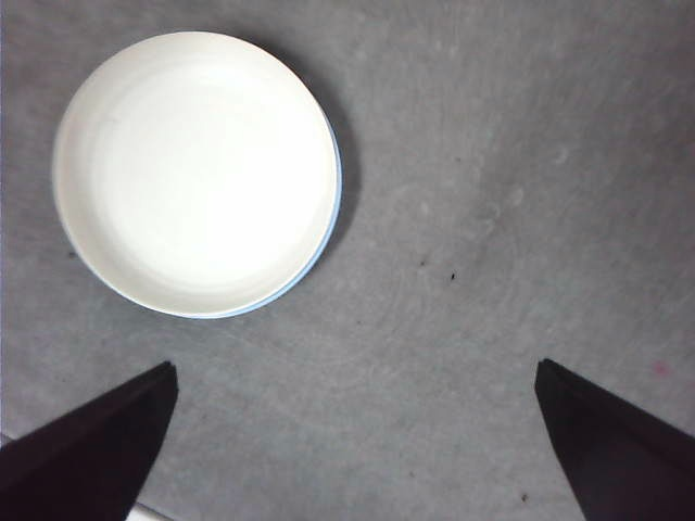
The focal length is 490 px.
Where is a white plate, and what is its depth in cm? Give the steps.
Location: (192, 170)
Edges: (93, 72), (300, 279)
Apparent size = √((300 - 93)² + (279 - 72)²) = 293 px
Actual size ≈ 21.5 cm
Depth = focal length × actual size / apparent size = 490 × 21.5 / 293 = 36.0 cm
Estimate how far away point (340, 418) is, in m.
0.365
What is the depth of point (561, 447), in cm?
10.9
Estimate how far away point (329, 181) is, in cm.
35.6
